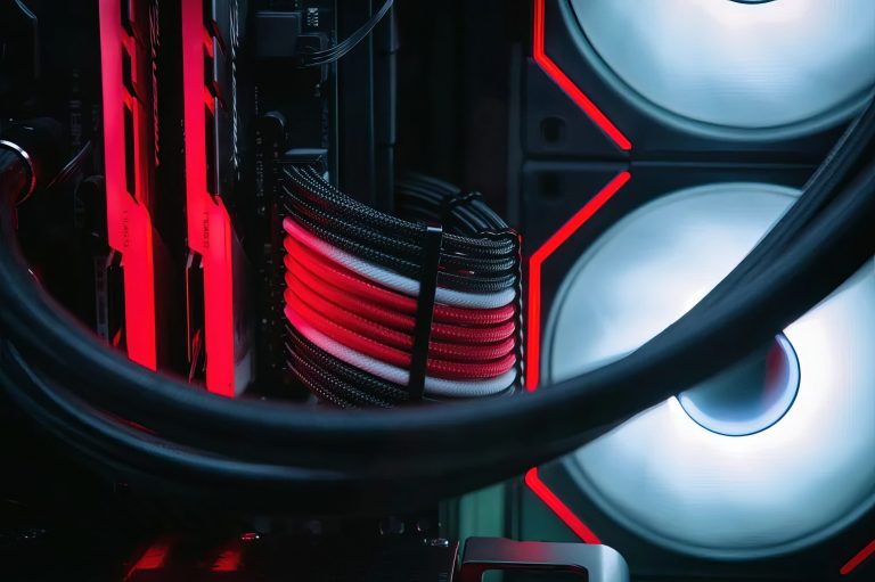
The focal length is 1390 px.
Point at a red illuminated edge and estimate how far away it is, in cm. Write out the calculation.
Pixel: (537, 273)
Opposite edges: (525, 387), (623, 171)
Size in the image = √((623 − 525)² + (387 − 171)²) = 237 px
Physical size ≈ 7.0 cm
Depth = focal length × physical size / size in the image = 1390 × 7.0 / 237 = 41.1 cm
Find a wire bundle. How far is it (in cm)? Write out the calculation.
Pixel: (385, 297)
Opposite edges: (285, 247), (517, 345)
Size in the image = √((517 − 285)² + (345 − 247)²) = 252 px
Physical size ≈ 6.8 cm
Depth = focal length × physical size / size in the image = 1390 × 6.8 / 252 = 37.5 cm
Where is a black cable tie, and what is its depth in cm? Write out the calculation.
Pixel: (425, 311)
Opposite edges: (414, 400), (434, 227)
Size in the image = √((434 − 414)² + (400 − 227)²) = 174 px
Physical size ≈ 4.6 cm
Depth = focal length × physical size / size in the image = 1390 × 4.6 / 174 = 36.7 cm
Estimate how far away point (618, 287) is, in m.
0.403
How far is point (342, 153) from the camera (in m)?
0.409
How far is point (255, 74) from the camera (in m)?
0.394
